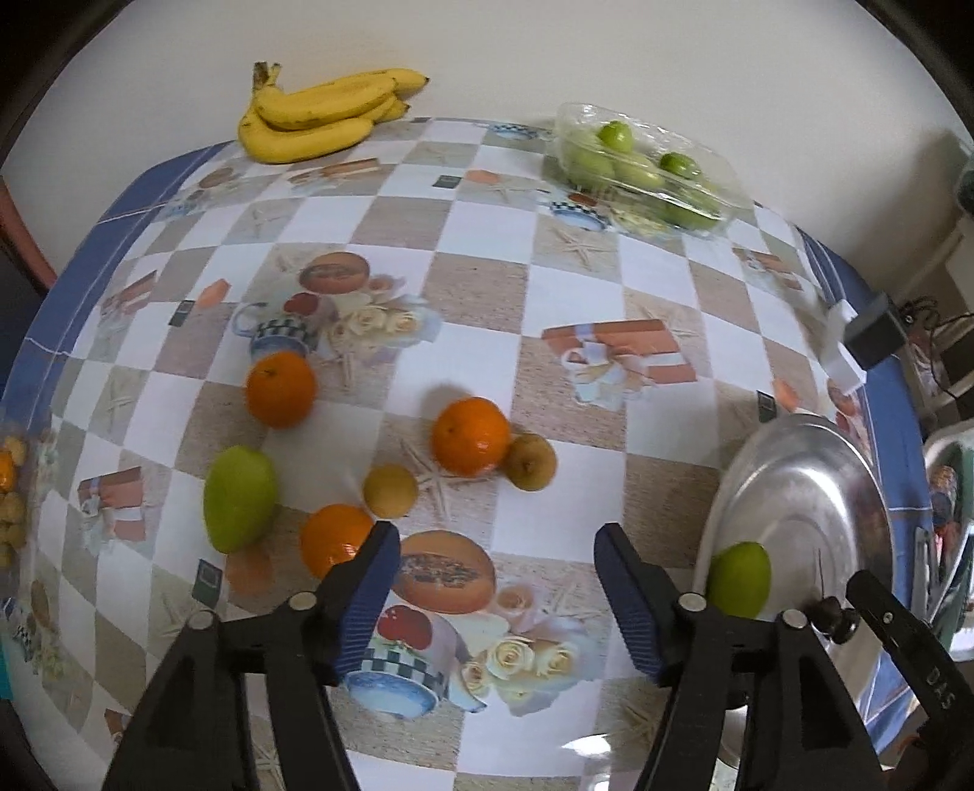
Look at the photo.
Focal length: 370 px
Input: Express, in the camera's frame, the shift needed to bring the small green fruit at (616, 135) to the location of the steel bowl at (799, 490): left/right, up/down, forward/back.
Output: 9 centimetres right, 34 centimetres down, 8 centimetres back
Input: width of the tangerine at (472, 432) more than 9 centimetres? (yes/no)
Output: no
Input: Picture-wise, does getting the tangerine at (472, 432) to the small green fruit at (616, 135) require moving it down or up?
Output: up
Input: What horizontal direction, left or right, takes the steel bowl at (799, 490) to the tangerine at (472, 432) in this picture?
Output: left
Input: To reach where the small green fruit at (616, 135) sits, must the tangerine at (472, 432) move closer to the camera or farther from the camera?
Output: farther
